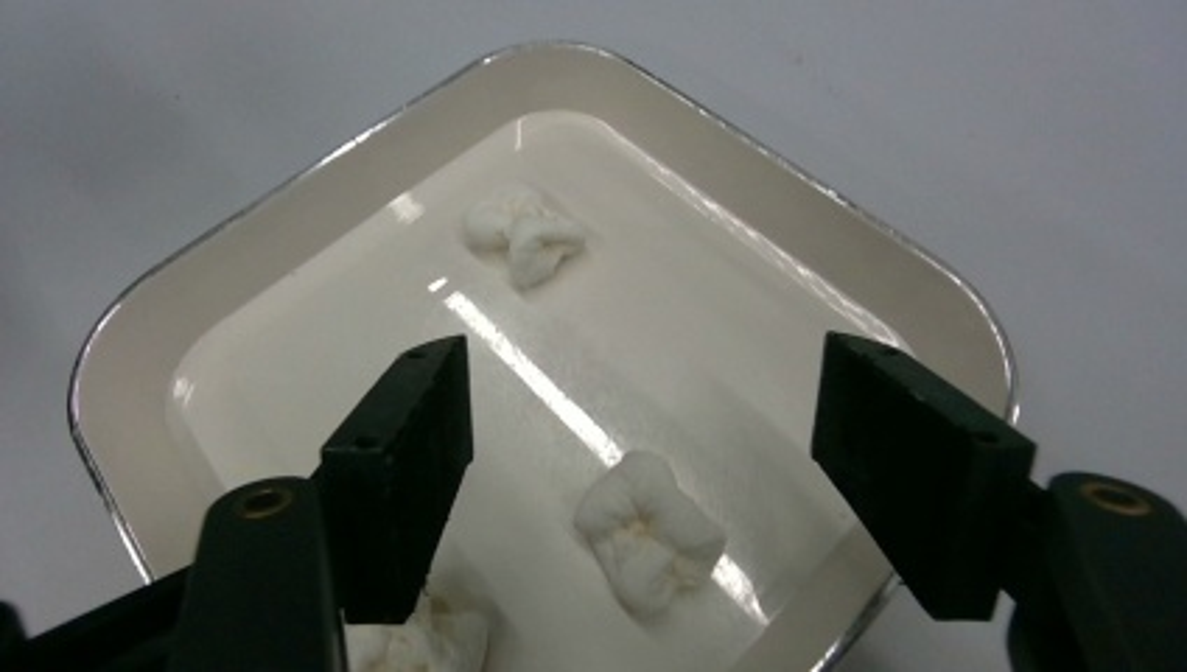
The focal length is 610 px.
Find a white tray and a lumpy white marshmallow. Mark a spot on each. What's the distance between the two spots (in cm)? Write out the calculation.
White tray: at (653, 357), depth ≈ 13.6 cm
Lumpy white marshmallow: at (656, 541), depth ≈ 10.8 cm
Gap in the image plane ≈ 3.2 cm
Depth gap = 13.6 - 10.8 = 2.8 cm
Straight-line distance = √(gap in the image plane² + depth gap²) = √(3.2² + 2.8²) = 4.3 cm
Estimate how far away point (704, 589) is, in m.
0.112
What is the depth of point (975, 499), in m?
0.064
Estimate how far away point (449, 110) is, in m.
0.162
